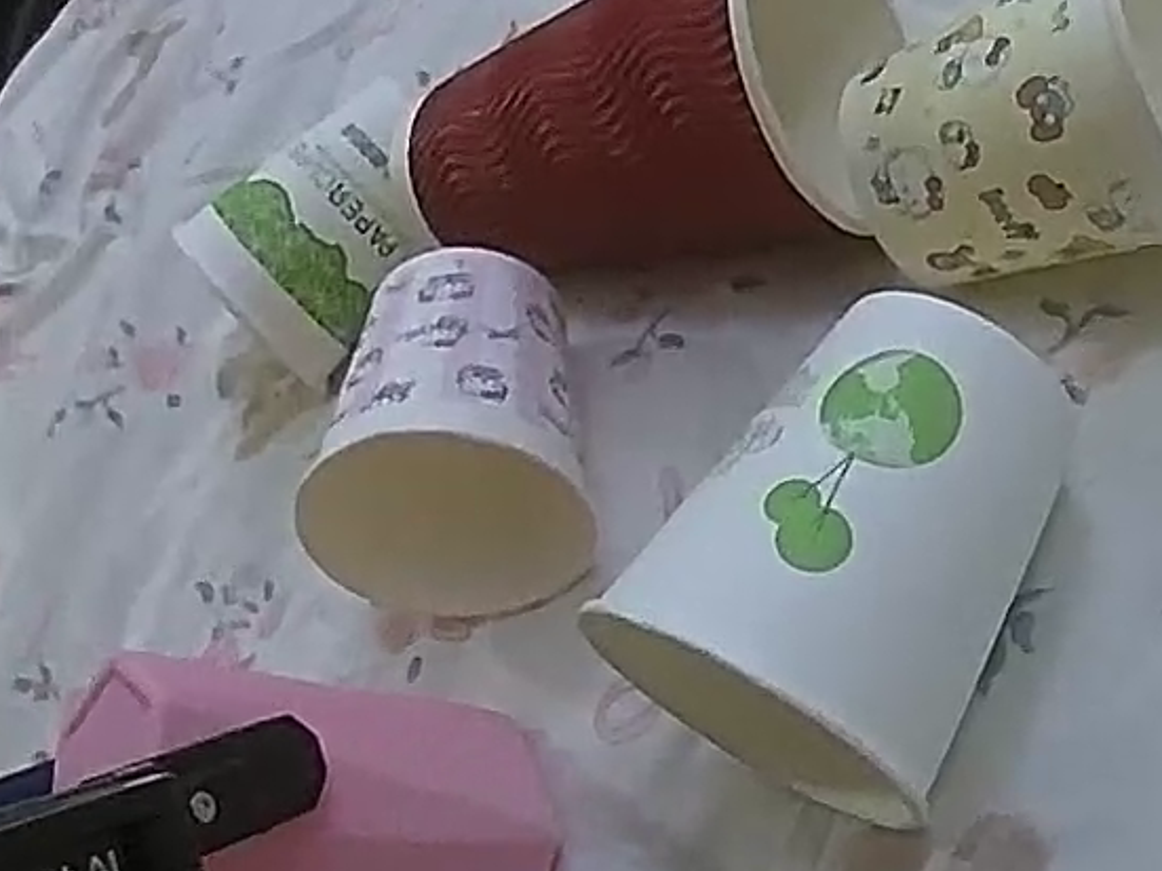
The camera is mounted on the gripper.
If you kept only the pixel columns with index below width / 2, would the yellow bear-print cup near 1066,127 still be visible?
No
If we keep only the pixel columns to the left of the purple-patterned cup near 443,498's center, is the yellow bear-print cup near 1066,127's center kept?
No
